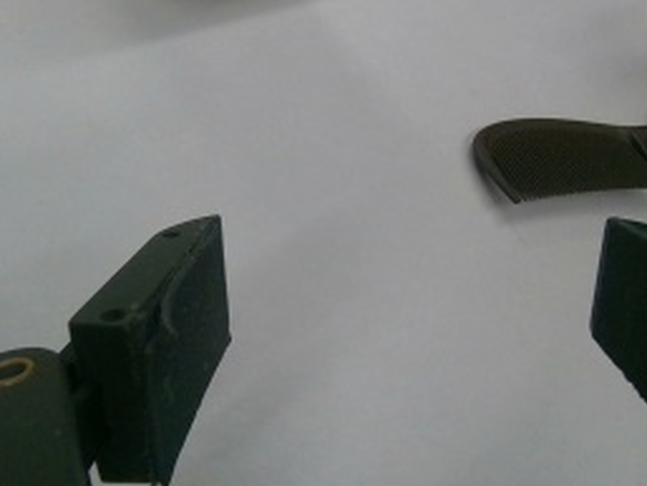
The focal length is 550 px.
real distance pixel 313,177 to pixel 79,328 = 14.8 centimetres
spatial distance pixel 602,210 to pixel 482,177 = 6.9 centimetres
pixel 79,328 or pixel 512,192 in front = pixel 79,328
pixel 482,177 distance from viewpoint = 24.2 centimetres
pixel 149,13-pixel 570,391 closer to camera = pixel 570,391
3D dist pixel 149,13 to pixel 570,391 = 22.3 centimetres
